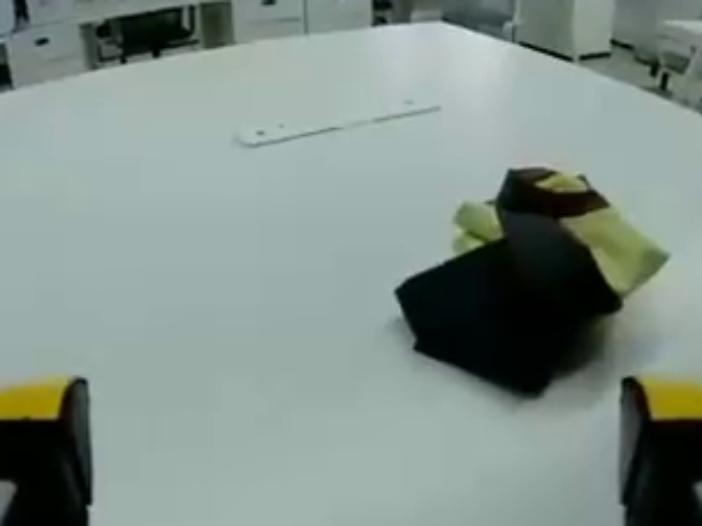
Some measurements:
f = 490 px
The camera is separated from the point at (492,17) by 255.2 centimeters.
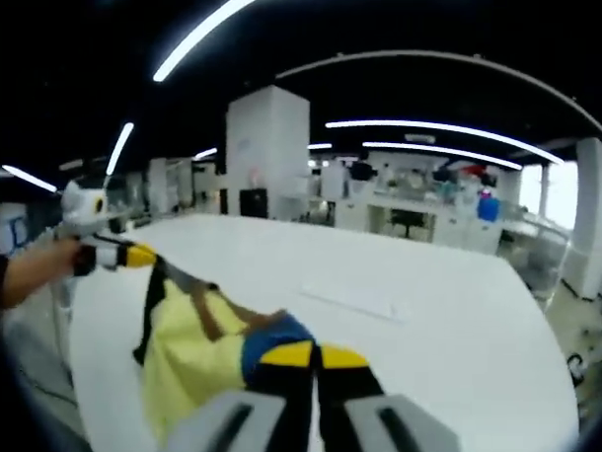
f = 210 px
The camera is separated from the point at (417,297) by 43.2 centimeters.
